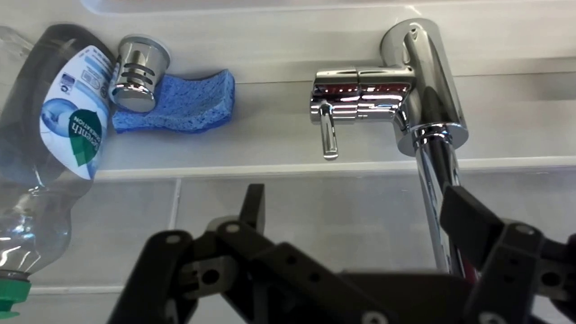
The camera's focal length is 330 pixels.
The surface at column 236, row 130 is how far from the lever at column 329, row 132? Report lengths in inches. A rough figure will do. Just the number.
5
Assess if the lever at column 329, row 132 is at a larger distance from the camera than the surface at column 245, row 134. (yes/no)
No
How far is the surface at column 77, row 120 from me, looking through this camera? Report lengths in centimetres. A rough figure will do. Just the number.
26
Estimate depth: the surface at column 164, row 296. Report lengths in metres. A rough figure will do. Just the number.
0.08
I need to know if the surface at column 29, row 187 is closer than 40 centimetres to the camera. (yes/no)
Yes
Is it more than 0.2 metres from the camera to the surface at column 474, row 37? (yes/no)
Yes
